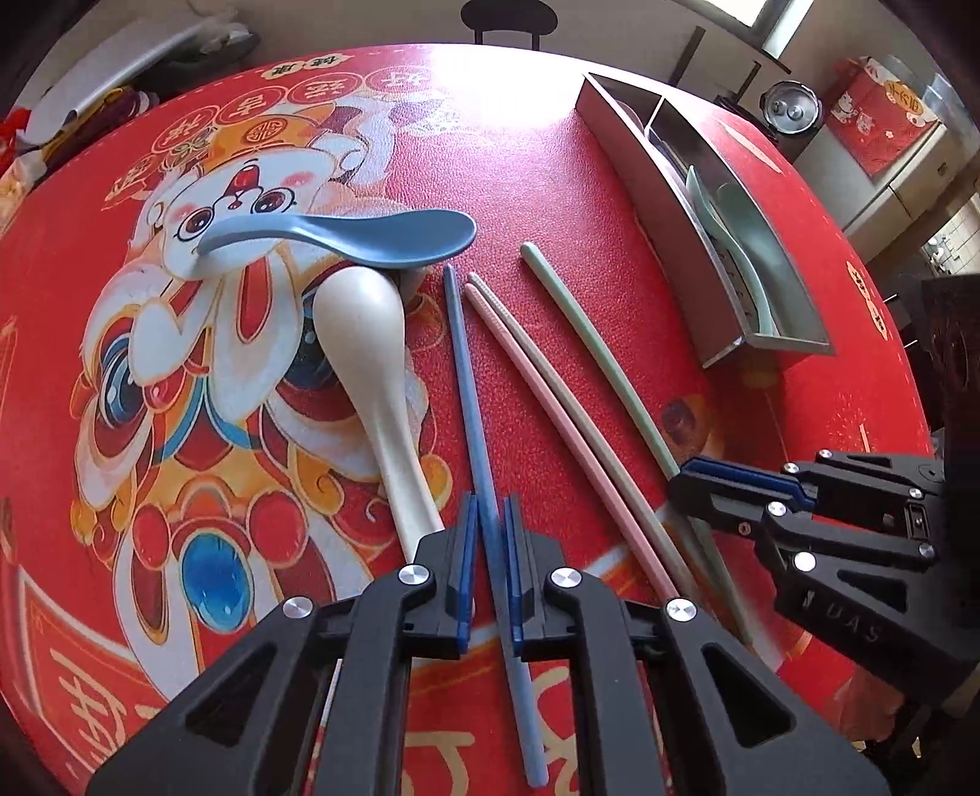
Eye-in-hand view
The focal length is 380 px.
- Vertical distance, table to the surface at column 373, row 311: 0.019 metres
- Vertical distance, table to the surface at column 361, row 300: 0.019 metres
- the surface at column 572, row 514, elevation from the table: 0.000 metres
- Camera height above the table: 0.135 metres
